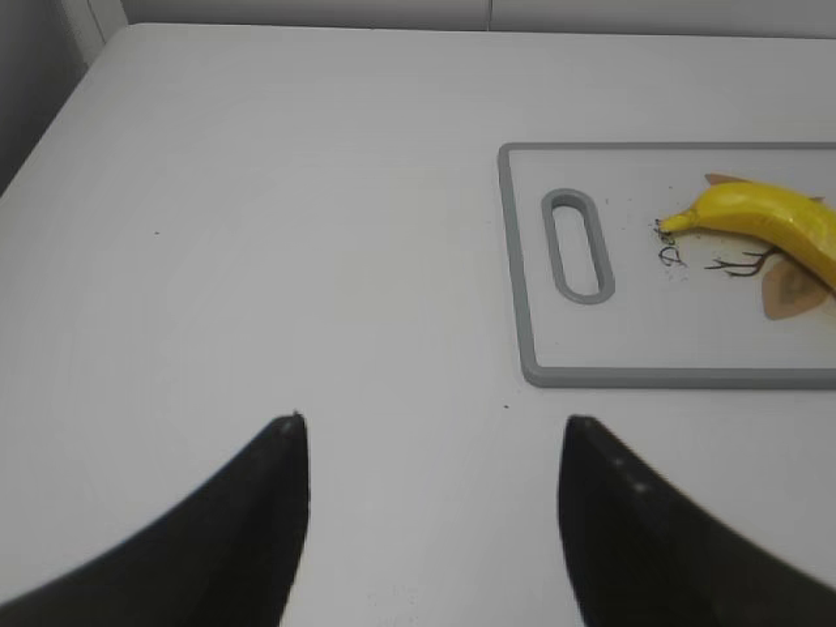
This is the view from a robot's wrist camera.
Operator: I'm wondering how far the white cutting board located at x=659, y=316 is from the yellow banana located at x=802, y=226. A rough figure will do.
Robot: Looks like 11 centimeters.
